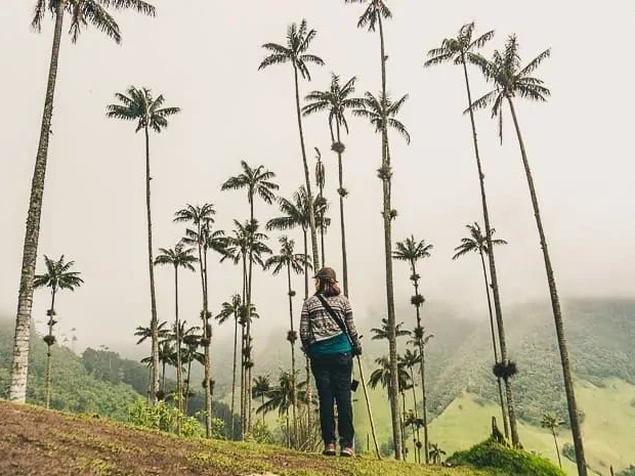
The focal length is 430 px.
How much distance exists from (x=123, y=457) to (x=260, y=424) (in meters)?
47.9

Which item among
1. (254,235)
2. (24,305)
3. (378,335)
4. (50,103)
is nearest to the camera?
(24,305)

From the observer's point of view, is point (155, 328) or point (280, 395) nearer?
point (155, 328)

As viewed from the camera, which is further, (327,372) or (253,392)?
(253,392)

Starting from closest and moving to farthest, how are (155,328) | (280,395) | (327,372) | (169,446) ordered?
(169,446)
(327,372)
(155,328)
(280,395)

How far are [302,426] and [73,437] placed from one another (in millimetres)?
6035

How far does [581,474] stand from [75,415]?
66.1ft

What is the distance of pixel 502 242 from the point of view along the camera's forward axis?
34.3 m

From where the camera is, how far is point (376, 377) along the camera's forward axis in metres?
53.6

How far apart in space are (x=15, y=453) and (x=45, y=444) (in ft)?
1.29

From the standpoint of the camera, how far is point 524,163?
23010 millimetres

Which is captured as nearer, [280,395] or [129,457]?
[129,457]

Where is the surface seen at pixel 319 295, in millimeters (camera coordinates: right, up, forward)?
(20, -814, 6129)

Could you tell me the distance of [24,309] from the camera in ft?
34.5

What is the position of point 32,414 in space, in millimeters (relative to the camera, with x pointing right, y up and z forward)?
(-3614, -2235, 5452)

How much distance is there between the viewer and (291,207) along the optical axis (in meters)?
32.3

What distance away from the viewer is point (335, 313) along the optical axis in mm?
5897

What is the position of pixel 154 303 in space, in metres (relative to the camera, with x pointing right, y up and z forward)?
(-10.77, -4.33, 28.45)

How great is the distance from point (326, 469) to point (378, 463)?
1250mm

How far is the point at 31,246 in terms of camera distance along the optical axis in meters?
11.2

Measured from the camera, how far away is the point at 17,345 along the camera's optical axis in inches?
399

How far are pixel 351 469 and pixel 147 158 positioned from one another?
1147 inches

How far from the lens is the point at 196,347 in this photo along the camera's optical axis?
5833cm
